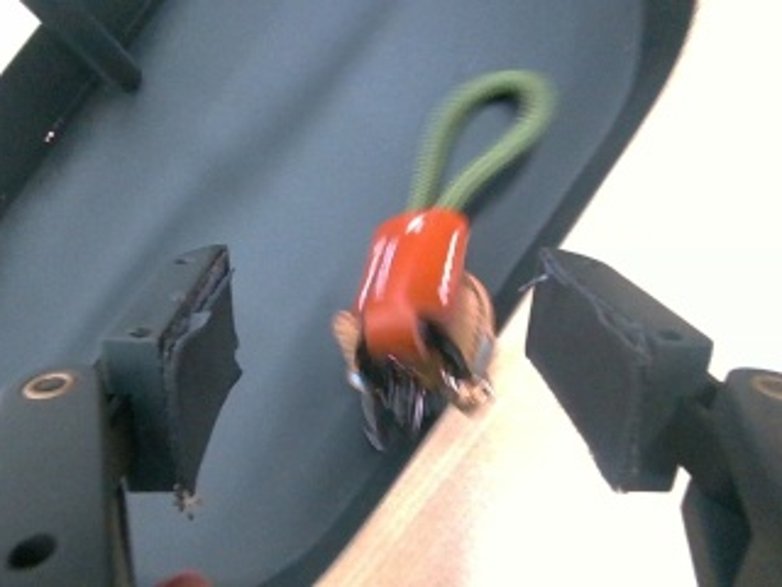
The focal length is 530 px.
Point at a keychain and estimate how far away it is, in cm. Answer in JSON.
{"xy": [416, 336], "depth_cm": 12.2}
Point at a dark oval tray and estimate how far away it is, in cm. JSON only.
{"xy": [91, 177], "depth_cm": 17.7}
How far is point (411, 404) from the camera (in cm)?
14.8
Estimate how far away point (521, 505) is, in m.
0.166
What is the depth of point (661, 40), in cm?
17.1
